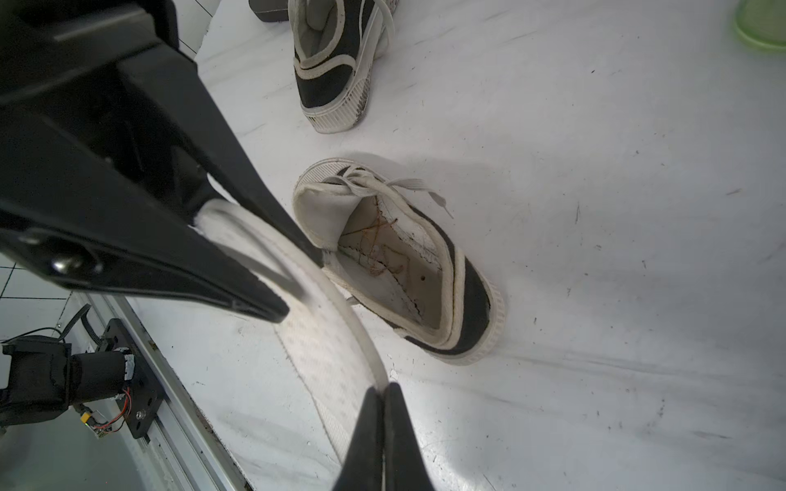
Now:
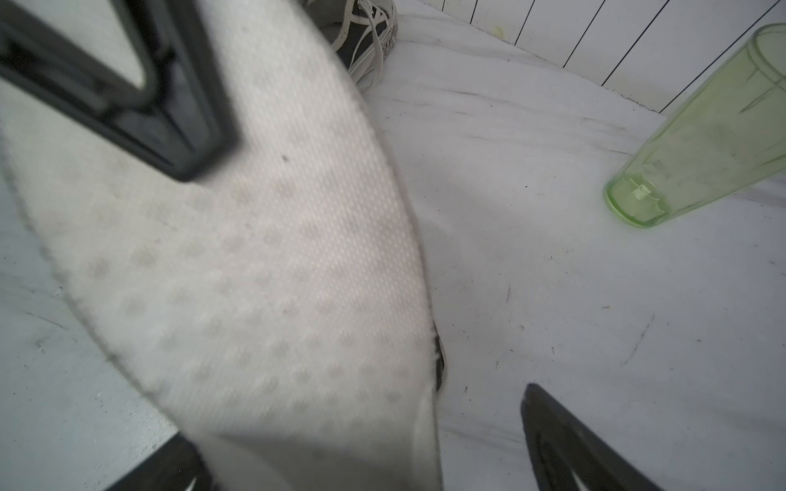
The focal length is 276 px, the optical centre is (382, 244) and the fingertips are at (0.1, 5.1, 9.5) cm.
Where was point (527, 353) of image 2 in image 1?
[608, 273]
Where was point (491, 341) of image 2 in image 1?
[559, 269]
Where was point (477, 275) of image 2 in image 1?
[535, 204]
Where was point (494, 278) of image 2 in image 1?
[557, 201]
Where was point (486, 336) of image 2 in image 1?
[553, 265]
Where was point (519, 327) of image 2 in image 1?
[595, 247]
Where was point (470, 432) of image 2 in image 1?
[545, 358]
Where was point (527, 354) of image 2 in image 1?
[608, 274]
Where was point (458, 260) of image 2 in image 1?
[510, 194]
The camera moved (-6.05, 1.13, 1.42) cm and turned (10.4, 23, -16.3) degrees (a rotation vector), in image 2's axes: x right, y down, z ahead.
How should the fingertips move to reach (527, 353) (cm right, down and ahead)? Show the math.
In image 1: (608, 273)
Lens distortion: small
With the camera's turn undone = (608, 273) rotated by (-10.4, -23, 16.3) degrees = (450, 354)
Disparity in x = 450 − 527 = -77 px
Pixels from centre = 450 − 382 = 68 px
Depth = (focal length × move right − pixels from centre × move ahead) / disparity = (276 × (-6.05) − 68 × 1.42) / (-77) = (-1669.8 − 96.56) / (-77) = -1766.36 / (-77) = 22.9 cm
Right of the camera ≈ 12.1 cm
Down from the camera ≈ 8.5 cm
Offset = (right, down, depth) − fingertips = (12.1, 8.5, 22.9) − (0.1, 5.1, 9.5) = (12.0, 3.4, 13.4) cm
Would closing now pinch that exact spot? no
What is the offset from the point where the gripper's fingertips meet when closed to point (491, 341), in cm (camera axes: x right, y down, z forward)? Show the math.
In image 1: (559, 269)
Lens distortion: small
With the camera's turn undone = (559, 269) rotated by (-10.4, -23, 16.3) degrees = (416, 343)
Disparity in x = 416 − 491 = -75 px
Pixels from centre = 416 − 382 = 34 px
Depth = (focal length × move right − pixels from centre × move ahead) / disparity = (276 × (-6.05) − 34 × 1.42) / (-75) = (-1669.8 − 48.28) / (-75) = -1718.08 / (-75) = 22.9 cm
Right of the camera ≈ 9.1 cm
Down from the camera ≈ 7.5 cm
Offset = (right, down, depth) − fingertips = (9.1, 7.5, 22.9) − (0.1, 5.1, 9.5) = (9.0, 2.4, 13.4) cm
Would closing now pinch that exact spot? no
